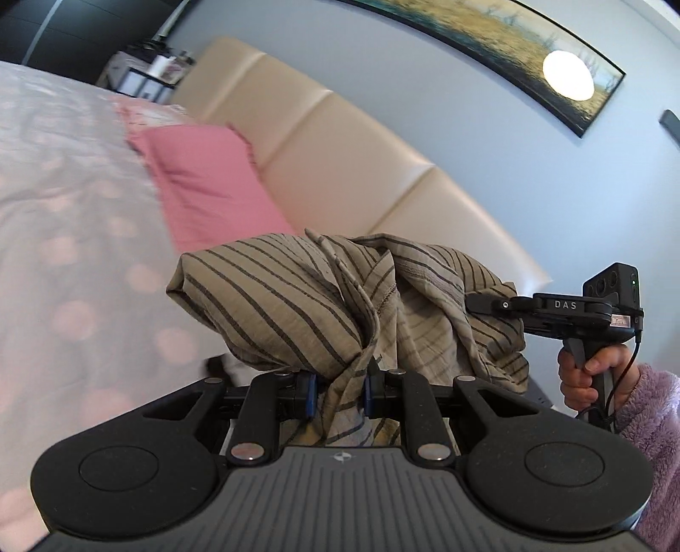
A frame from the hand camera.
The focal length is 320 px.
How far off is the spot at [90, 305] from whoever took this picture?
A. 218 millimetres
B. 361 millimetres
B
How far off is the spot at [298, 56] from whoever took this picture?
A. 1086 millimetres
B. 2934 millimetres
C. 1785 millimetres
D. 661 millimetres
A
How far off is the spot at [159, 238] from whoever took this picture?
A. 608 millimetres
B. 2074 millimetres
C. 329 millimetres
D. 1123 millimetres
A
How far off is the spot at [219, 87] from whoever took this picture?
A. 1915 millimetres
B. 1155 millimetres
B
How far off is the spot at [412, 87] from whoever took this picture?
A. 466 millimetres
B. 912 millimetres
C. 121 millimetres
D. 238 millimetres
B
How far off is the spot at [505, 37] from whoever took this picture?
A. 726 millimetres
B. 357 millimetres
A
